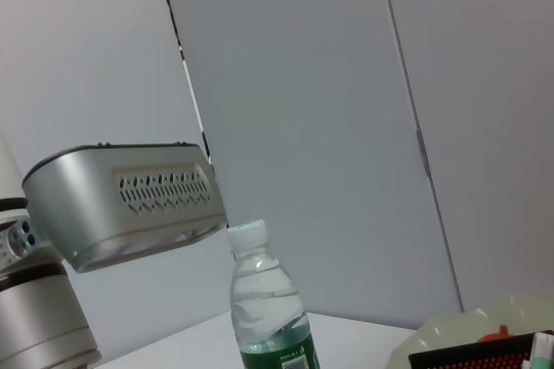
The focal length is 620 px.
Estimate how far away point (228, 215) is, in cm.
94.6
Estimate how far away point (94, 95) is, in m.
0.869
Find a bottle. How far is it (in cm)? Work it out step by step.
Location: (268, 315)
Opposite edges: (238, 343), (309, 325)
Size in pixels = √((309 - 238)² + (343 - 325)²) = 73 px
True size ≈ 5.8 cm
Distance = focal length × true size / size in pixels = 620 × 5.8 / 73 = 49.3 cm
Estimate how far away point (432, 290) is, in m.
0.644
